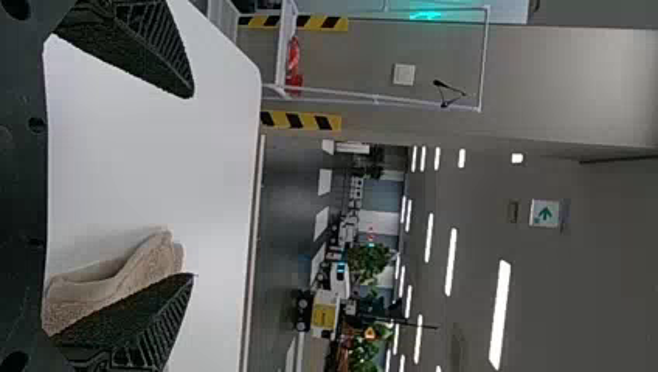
nearer to lens (point (x=334, y=154) / point (x=649, y=177)): Point (x=649, y=177)
measured depth of point (x=441, y=138): 2.29 m
point (x=322, y=110) distance from viewpoint: 2.13 m
point (x=51, y=303) z-depth: 0.25 m
nearer item, point (x=458, y=304) vs point (x=281, y=36): Point (x=281, y=36)
measured distance point (x=322, y=110) to point (x=441, y=138): 0.84 m
range point (x=281, y=36) to point (x=458, y=304): 5.47 m
